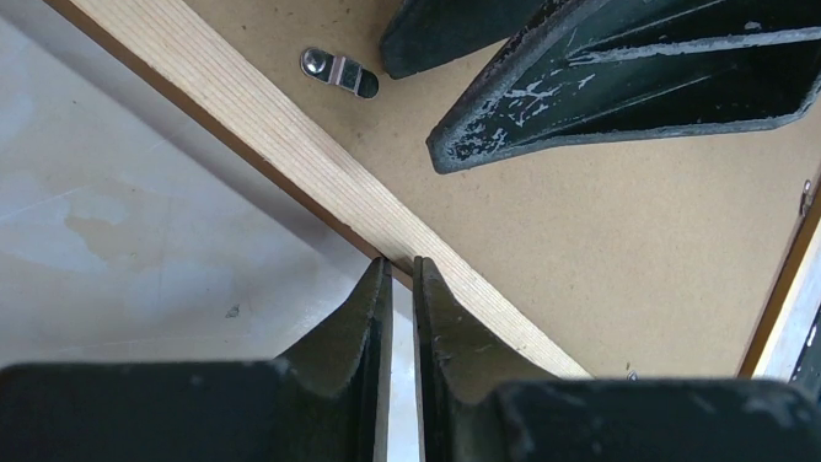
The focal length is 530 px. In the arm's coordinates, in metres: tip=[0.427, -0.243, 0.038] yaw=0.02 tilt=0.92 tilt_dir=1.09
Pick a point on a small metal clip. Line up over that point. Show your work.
Small metal clip: at (337, 70)
Spot straight below the gripper: (401, 271)
Error right in the picture ~ -0.018 m
Error up in the picture ~ 0.054 m
Picture right, in the arm's axes = (cos(yaw), sin(yaw)) = (cos(0.02), sin(0.02)) = (1.000, 0.020)
Picture up, in the arm's axes = (-sin(yaw), cos(yaw)) = (-0.020, 1.000)
Move = error right * picture right + error up * picture up = -0.018 * (1.000, 0.020) + 0.054 * (-0.020, 1.000) = (-0.019, 0.054) m
Target = tip + move = (0.427, -0.243) + (-0.019, 0.054) = (0.408, -0.189) m
Distance to move = sqrt((-0.019)**2 + 0.054**2) = 0.057 m
Already lined up (within 0.02 m)? 0.057 >= 0.02, so no
